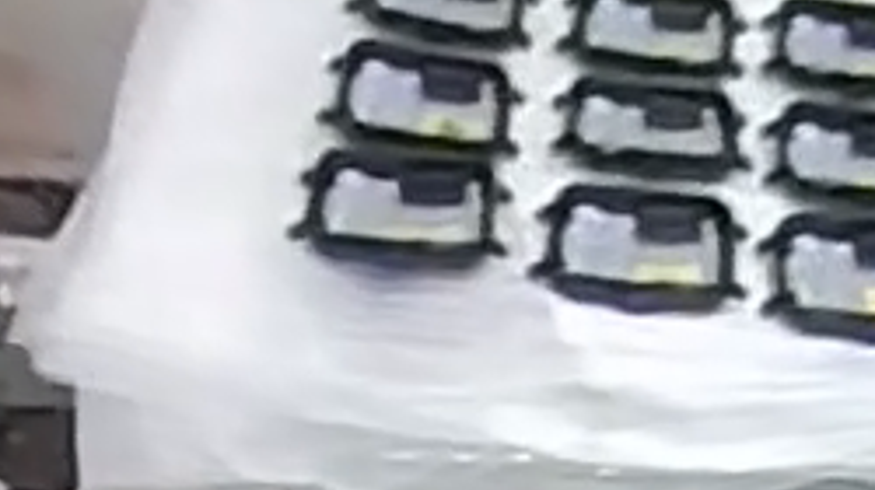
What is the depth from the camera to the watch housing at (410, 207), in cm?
48.7
